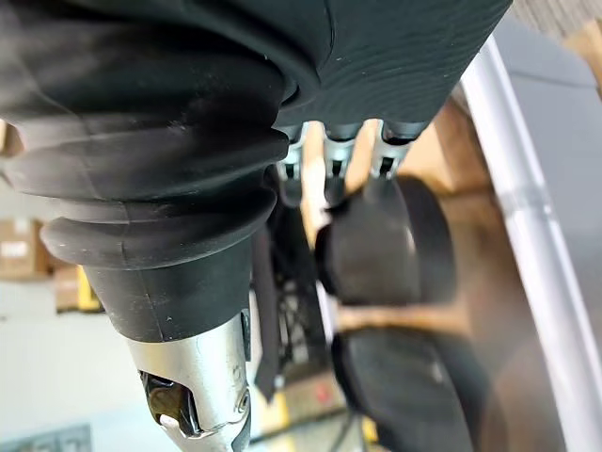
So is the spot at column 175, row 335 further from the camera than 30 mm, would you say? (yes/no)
yes
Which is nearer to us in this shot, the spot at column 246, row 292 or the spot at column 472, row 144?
the spot at column 246, row 292
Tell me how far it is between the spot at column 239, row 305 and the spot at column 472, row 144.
340 mm
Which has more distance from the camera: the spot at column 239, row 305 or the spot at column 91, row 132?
the spot at column 239, row 305
